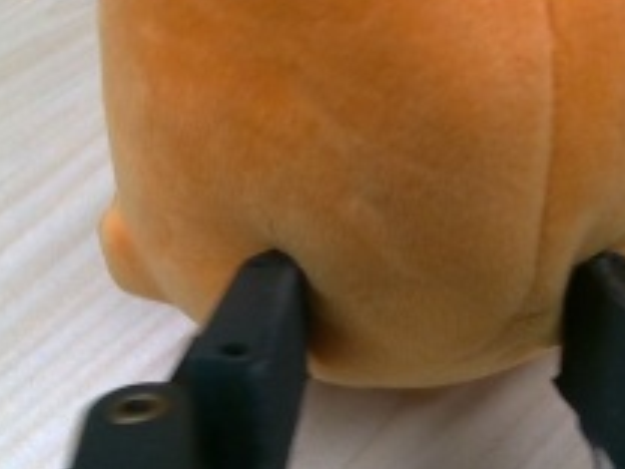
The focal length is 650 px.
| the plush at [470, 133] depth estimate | 8.6 cm. |
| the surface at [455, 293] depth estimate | 8.5 cm. |
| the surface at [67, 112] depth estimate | 20.9 cm. |
